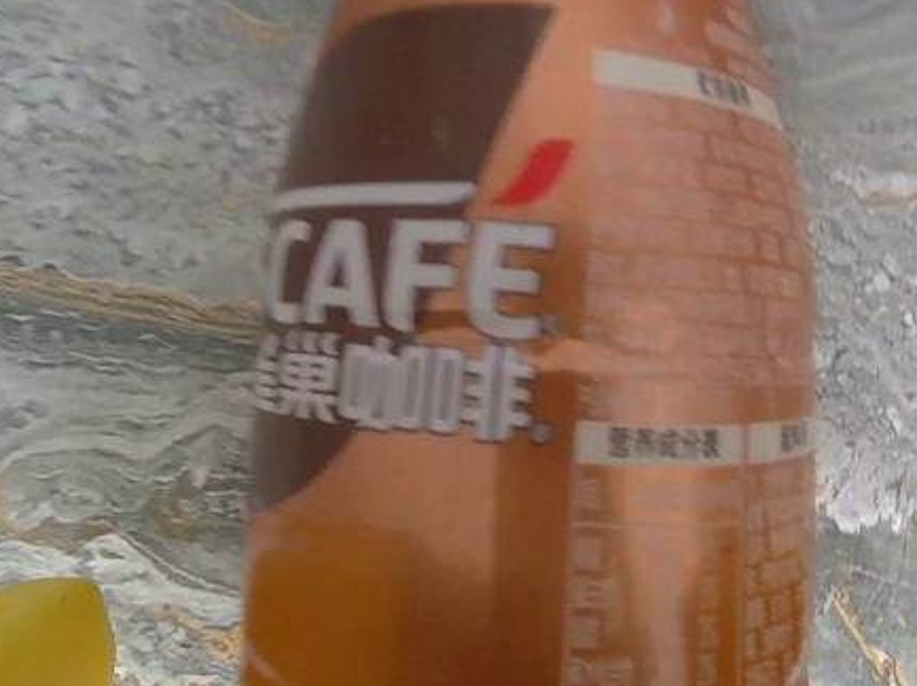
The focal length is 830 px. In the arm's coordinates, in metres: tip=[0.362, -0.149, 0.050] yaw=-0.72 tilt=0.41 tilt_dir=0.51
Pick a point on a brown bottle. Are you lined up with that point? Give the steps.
Brown bottle: at (528, 608)
Where the gripper would land: (515, 627)
Offset right in the picture ≈ -0.003 m
Offset up in the picture ≈ 0.013 m
Picture right, in the arm's axes = (cos(yaw), sin(yaw)) = (cos(-0.72), sin(-0.72)) = (0.752, -0.659)
Picture up, in the arm's axes = (-sin(yaw), cos(yaw)) = (0.659, 0.752)
Move = offset right × picture right + offset up × picture up = -0.003 × (0.752, -0.659) + 0.013 × (0.659, 0.752) = (0.006, 0.012) m
New position = tip + move = (0.362, -0.149) + (0.006, 0.012) = (0.368, -0.137) m
Distance to move = √(0.006² + 0.012²) = 0.013 m
Lined up (within 0.02 m)? 0.013 < 0.02, so yes
